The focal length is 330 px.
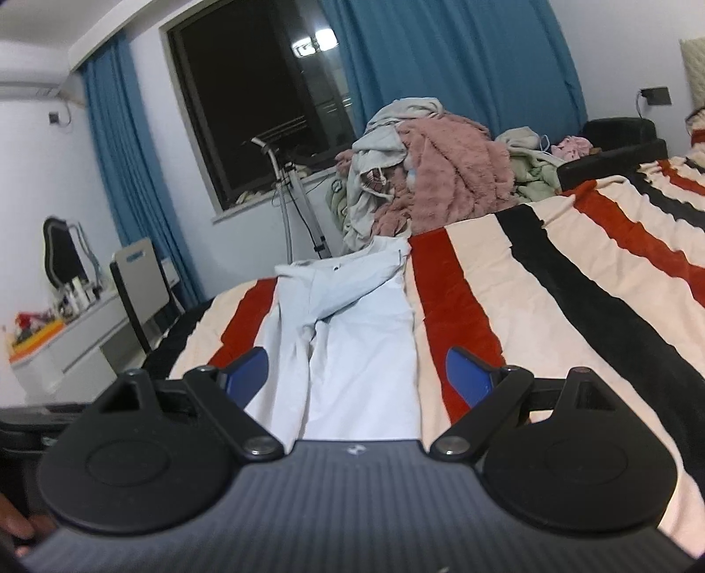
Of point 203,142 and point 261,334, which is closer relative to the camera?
point 261,334

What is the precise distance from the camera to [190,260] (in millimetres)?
1899

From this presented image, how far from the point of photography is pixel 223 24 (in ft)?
5.009

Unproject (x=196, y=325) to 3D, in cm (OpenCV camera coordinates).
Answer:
(-36.7, 11.9, 67.1)

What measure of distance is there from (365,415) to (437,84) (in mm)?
1740

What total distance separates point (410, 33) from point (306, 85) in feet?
2.243

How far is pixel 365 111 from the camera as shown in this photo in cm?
156.7

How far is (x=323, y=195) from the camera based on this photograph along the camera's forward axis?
1.696 m

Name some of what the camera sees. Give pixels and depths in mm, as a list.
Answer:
- chair [141, 282]: 1261 mm

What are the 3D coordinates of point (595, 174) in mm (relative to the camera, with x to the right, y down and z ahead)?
(918, -385, 986)

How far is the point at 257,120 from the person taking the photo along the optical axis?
1772 mm

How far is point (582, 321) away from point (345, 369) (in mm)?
304

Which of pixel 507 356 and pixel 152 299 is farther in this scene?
pixel 152 299

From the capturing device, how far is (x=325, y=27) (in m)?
1.554

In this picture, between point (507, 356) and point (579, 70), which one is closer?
point (507, 356)

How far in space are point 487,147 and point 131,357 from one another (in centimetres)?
194.5

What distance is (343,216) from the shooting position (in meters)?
1.550

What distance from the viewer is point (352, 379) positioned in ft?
1.198
